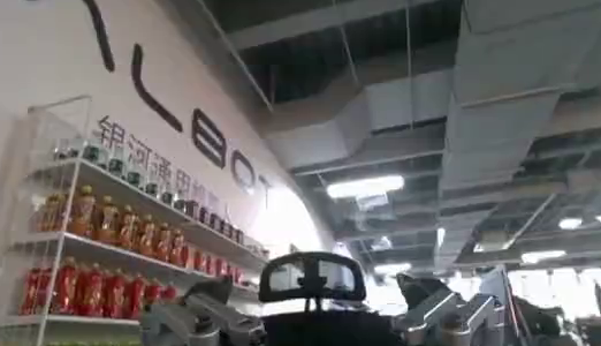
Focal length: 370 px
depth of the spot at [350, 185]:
11.4 ft.
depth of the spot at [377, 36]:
8.4 ft.
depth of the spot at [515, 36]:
6.7 ft.
